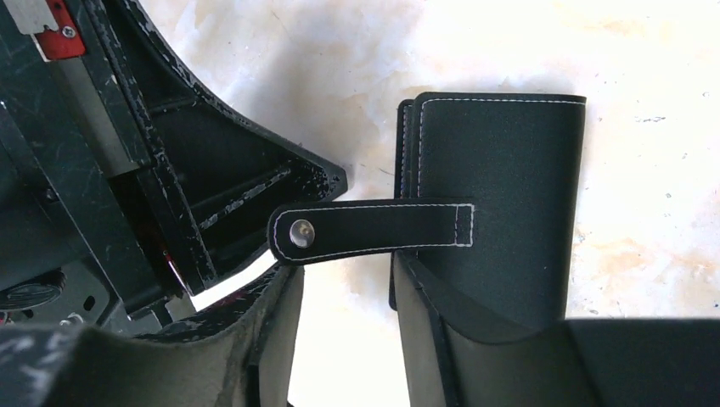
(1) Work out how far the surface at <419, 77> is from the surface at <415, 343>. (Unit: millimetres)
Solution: Estimated: 123 mm.
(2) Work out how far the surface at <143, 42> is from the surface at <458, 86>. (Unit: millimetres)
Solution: Estimated: 129 mm.
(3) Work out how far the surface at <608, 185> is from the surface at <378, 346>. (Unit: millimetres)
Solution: Estimated: 136 mm.
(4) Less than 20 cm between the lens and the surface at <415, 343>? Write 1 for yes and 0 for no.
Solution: 1
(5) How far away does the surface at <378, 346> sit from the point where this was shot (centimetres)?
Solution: 19.6 cm from the camera.
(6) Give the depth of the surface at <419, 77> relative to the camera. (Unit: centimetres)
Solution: Its depth is about 17.5 cm.
